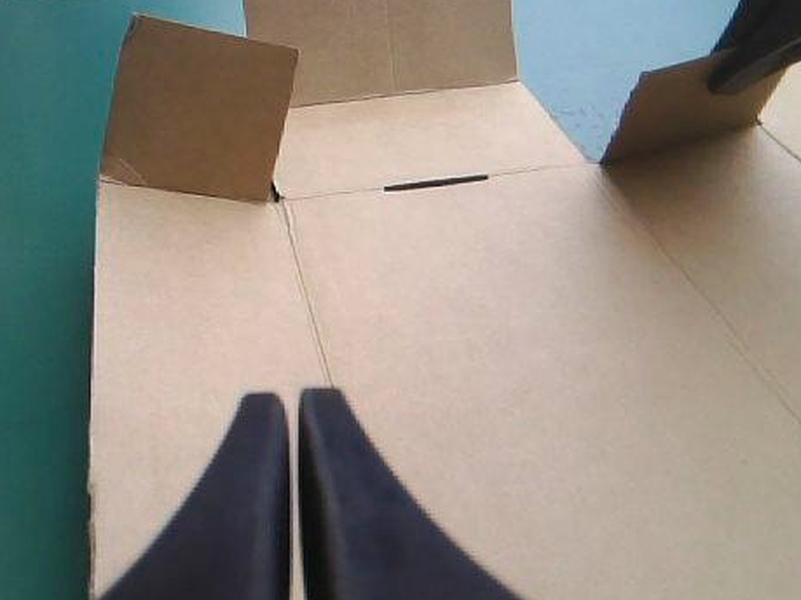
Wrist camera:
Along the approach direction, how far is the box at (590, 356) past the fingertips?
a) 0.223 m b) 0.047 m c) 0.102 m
a)
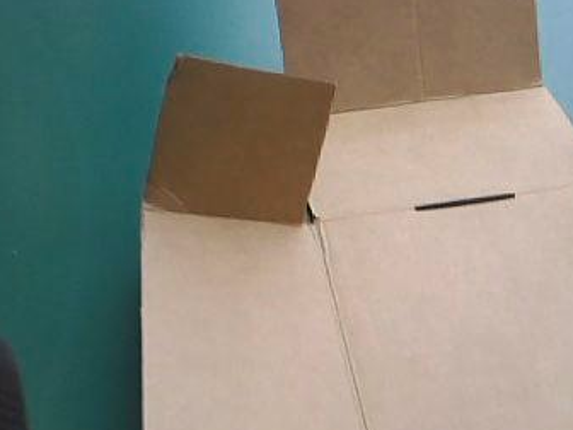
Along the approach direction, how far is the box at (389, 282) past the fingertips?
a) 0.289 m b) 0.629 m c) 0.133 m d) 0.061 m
a)
